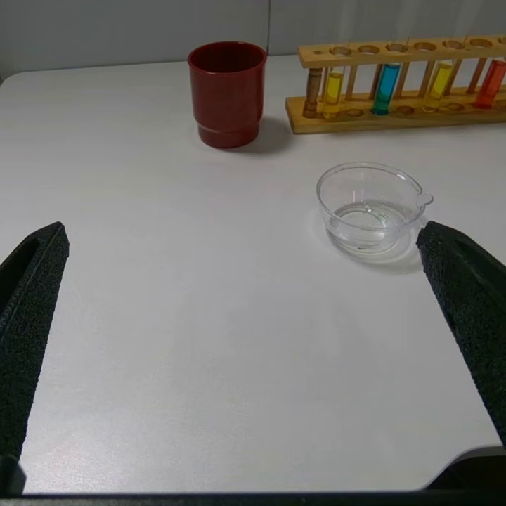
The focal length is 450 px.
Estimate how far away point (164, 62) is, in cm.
67.1
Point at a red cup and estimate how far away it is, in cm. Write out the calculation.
Location: (229, 117)
Edge pixels: (226, 41), (226, 147)
Apparent size = 147 - 41 = 106 px
True size: about 11.5 cm
Depth = focal length * true size / apparent size = 450 * 11.5 / 106 = 48.8 cm
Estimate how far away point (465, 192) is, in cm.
43.1
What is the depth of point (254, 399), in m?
0.300
